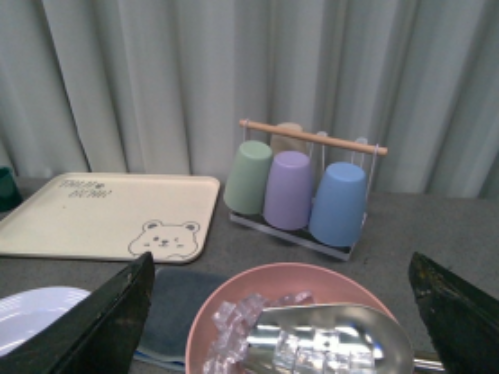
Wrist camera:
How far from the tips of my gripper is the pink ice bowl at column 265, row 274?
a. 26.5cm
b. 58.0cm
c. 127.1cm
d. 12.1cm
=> a.
